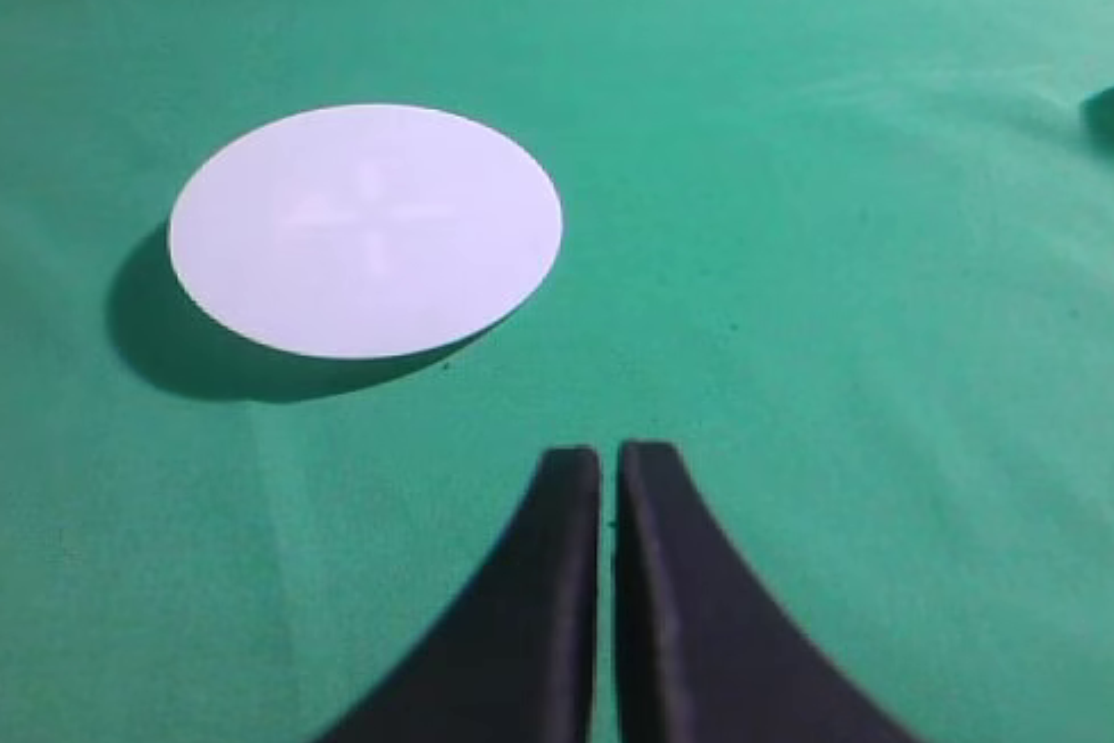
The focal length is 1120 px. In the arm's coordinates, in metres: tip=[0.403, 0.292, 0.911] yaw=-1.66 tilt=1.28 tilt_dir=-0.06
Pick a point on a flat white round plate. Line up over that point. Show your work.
Flat white round plate: pixel (365, 226)
Spot straight below the gripper: below the picture
Offset right in the picture ~ -0.083 m
Offset up in the picture ~ 0.196 m
Picture right, in the arm's axes = (cos(yaw), sin(yaw)) = (cos(-1.66), sin(-1.66)) = (-0.089, -0.996)
Picture up, in the arm's axes = (-sin(yaw), cos(yaw)) = (0.996, -0.089)
Move = offset right * picture right + offset up * picture up = -0.083 * (-0.089, -0.996) + 0.196 * (0.996, -0.089) = (0.203, 0.065) m
New position = tip + move = (0.403, 0.292) + (0.203, 0.065) = (0.606, 0.357) m
Distance to move = sqrt(0.203**2 + 0.065**2) = 0.213 m
Lined up to begin with (within 0.02 m)? 0.213 >= 0.02, so no
